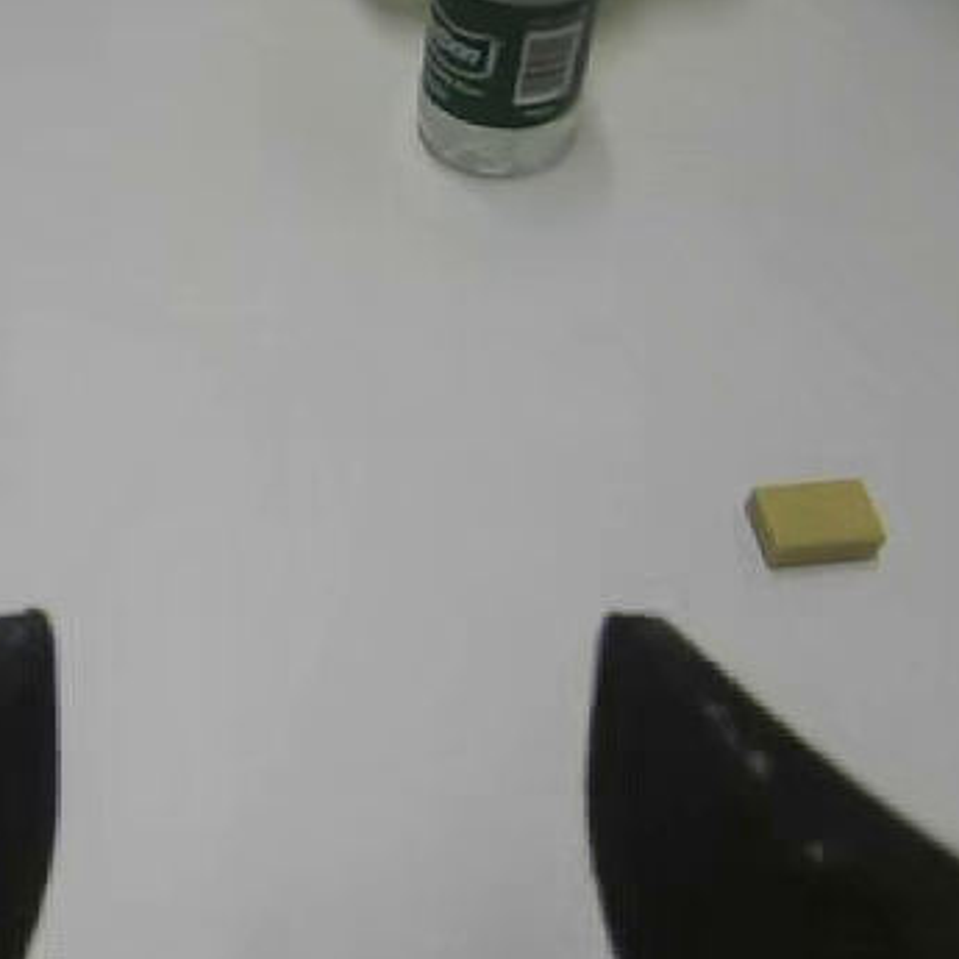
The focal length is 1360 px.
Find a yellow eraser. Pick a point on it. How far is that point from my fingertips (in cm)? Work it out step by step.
Where the fingertips would meet: at (320, 752), depth ≈ 12.0 cm
Yellow eraser: at (804, 521), depth ≈ 38.8 cm
Forward = object depth − fingertip depth = 38.8 − 12.0 = 26.8 cm
Right of the fingertips ≈ 14.3 cm
Down from the fingertips ≈ 1.3 cm
Total distance = √(forward² + right² + down²) = √(26.8² + 14.3² + 1.3²) = 30.4 cm
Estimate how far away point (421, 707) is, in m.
0.36
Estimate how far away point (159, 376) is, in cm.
43.4
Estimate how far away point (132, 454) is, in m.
0.41
